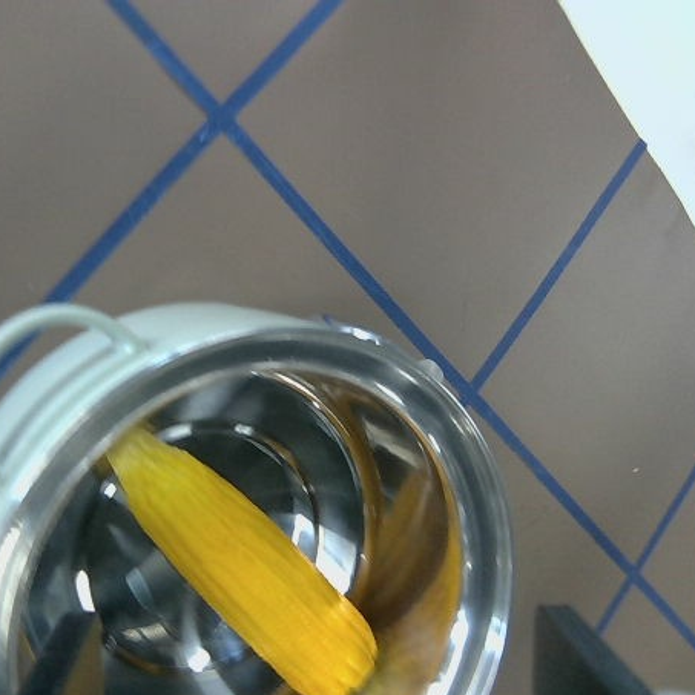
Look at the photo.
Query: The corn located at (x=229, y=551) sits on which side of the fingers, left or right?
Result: Left.
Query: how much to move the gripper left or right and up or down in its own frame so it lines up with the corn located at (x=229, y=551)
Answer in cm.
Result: Left by 2.4cm / down by 4.0cm.
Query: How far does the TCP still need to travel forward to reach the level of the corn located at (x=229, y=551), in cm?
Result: Approximately 15.5cm.
